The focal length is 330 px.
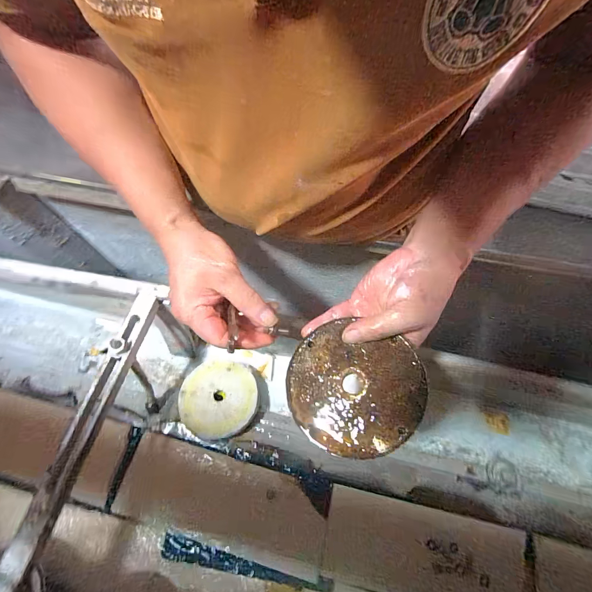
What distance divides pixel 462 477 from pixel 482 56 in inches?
20.13

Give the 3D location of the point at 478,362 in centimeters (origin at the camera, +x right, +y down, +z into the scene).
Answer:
(23.1, 8.6, 41.1)

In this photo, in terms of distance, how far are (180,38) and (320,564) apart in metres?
0.56

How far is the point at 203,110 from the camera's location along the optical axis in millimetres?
234

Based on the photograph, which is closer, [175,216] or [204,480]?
[175,216]

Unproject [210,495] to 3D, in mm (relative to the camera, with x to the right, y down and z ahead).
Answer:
(-126, 294, 464)

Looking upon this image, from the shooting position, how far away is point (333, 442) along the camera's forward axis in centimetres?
28.1

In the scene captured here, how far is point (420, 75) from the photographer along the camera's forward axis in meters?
0.19

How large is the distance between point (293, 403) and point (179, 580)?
0.33 metres

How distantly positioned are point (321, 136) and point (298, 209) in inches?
2.62

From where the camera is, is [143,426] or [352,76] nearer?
[352,76]

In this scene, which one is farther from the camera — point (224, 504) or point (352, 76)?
point (224, 504)

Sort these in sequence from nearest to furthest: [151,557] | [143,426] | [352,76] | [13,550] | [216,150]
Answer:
[352,76] < [216,150] < [13,550] < [151,557] < [143,426]

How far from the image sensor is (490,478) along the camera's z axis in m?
0.47

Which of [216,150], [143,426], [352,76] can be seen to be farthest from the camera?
[143,426]

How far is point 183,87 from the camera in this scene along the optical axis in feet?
0.72

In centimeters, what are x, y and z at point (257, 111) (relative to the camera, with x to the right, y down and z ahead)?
(-2.5, -11.9, 21.7)

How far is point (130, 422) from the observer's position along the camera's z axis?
50.8 cm

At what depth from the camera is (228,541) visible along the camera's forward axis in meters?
0.43

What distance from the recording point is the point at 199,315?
0.923 ft

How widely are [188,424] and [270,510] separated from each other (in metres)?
0.17

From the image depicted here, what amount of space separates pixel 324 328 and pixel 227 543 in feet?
1.15

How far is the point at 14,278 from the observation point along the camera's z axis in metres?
0.52
